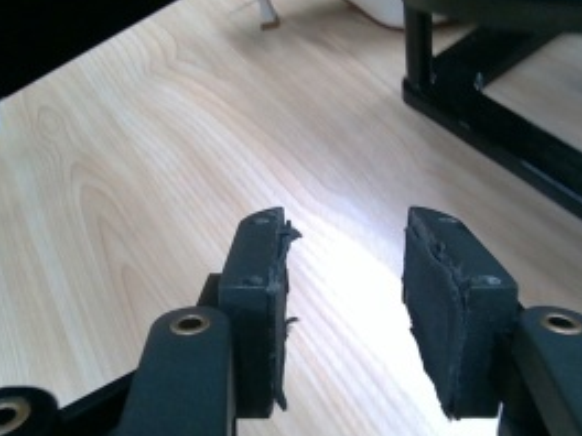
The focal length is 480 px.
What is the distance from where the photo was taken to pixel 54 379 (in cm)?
26.2

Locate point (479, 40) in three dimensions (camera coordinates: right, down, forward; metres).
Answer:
(0.126, -0.118, 0.315)

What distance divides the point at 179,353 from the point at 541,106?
0.952 feet

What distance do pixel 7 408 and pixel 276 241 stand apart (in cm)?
5.0

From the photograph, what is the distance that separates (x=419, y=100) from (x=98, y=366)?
246 millimetres

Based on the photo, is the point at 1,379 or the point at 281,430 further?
the point at 1,379

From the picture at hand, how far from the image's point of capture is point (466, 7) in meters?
0.201

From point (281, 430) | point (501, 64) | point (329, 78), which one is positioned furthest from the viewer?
point (329, 78)

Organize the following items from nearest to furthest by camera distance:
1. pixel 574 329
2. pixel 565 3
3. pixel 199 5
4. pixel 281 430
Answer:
pixel 574 329, pixel 565 3, pixel 281 430, pixel 199 5

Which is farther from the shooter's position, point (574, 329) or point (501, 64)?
point (501, 64)

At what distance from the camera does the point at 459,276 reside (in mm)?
77

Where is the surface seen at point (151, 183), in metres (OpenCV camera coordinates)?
(-0.096, -0.023, 0.333)

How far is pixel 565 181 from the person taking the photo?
0.242 m

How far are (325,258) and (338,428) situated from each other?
0.291 feet

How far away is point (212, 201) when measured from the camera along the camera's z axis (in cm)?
31.0

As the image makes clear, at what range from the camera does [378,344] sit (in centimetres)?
22.8

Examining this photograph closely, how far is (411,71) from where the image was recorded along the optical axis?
0.300 m

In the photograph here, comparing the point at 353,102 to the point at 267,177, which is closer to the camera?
the point at 267,177

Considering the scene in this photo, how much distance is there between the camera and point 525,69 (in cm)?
30.8

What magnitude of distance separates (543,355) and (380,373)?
0.165 meters

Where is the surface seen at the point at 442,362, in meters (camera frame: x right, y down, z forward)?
(0.027, 0.026, 0.084)

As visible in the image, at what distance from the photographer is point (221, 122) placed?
13.91 inches

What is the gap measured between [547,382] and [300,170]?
25.2 centimetres
